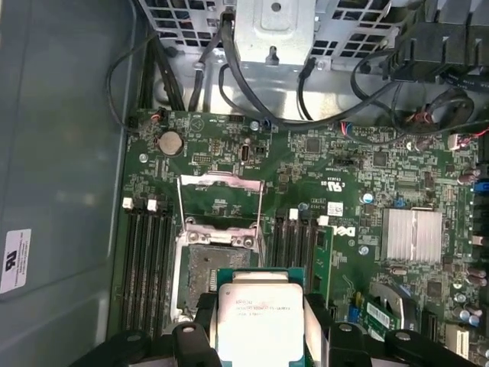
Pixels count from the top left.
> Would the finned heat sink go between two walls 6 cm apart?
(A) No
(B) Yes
B
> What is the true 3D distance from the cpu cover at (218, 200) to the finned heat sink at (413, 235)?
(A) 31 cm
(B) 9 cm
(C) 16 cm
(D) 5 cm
C
